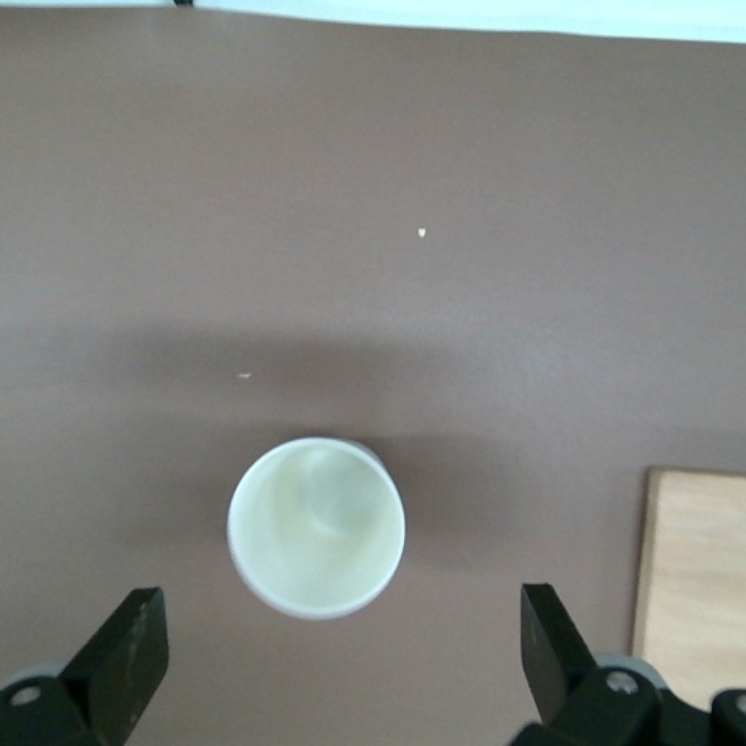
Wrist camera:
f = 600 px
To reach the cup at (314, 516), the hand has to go left.
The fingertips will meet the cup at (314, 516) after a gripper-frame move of 1.0 inches left, 1.5 inches down and 6.7 inches forward.
